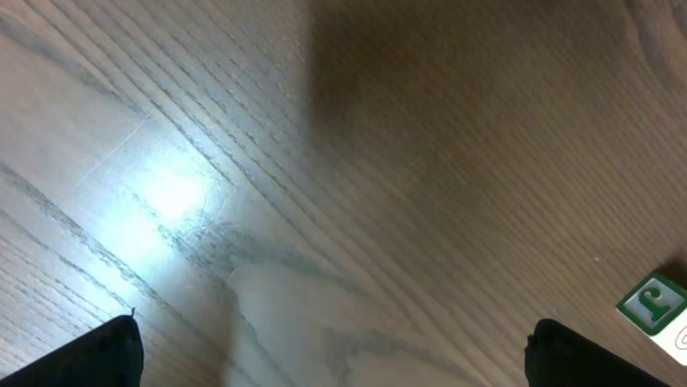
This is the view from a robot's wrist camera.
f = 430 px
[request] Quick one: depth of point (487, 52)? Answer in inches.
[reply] about 8.0 in
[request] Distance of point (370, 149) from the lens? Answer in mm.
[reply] about 212 mm
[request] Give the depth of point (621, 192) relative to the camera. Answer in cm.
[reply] about 23.1 cm
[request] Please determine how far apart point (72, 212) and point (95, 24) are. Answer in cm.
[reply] about 9.0 cm
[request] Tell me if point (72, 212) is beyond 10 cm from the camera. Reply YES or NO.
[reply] YES
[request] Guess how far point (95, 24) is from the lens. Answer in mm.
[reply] about 184 mm
